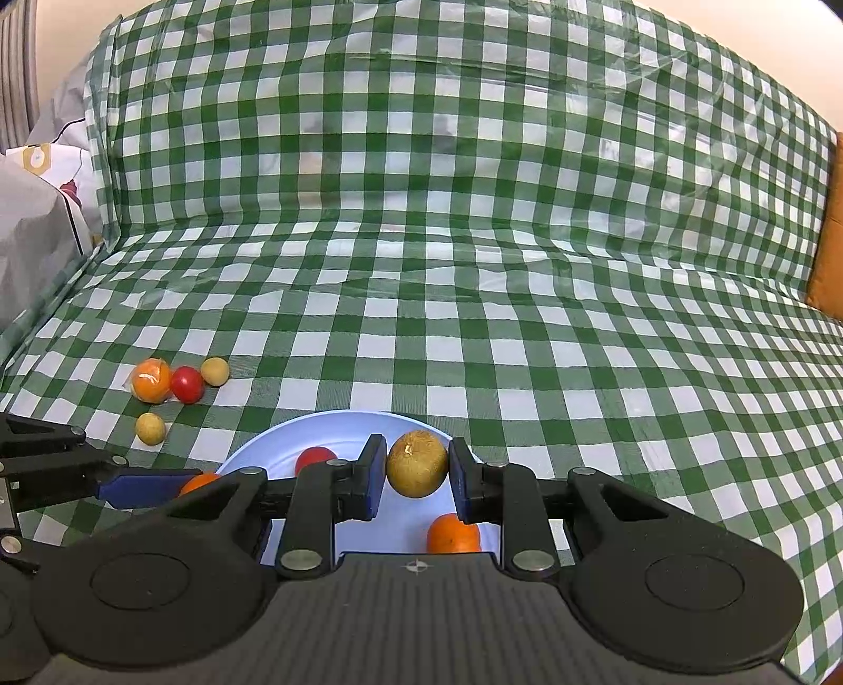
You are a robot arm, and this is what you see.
From the viewpoint of someone standing in front of the camera but facing away from the lens, on which side, left or right, does the orange fruit at pixel (449, 536) sit relative to the tomato at pixel (185, 383)? Answer: right
Reading the scene left to right like a line of text, which comes first, the orange fruit at pixel (449, 536) or the tomato at pixel (185, 383)? Answer: the tomato
Suppose a person claims the brownish-yellow fruit at pixel (417, 462) is closer to the lens than the orange fruit at pixel (449, 536). Is that person wrong or right? Answer: right
If you crop this photo a little at a time from the bottom edge, which of the tomato at pixel (185, 383) or the orange fruit at pixel (449, 536) gets cut off first? Answer: the orange fruit
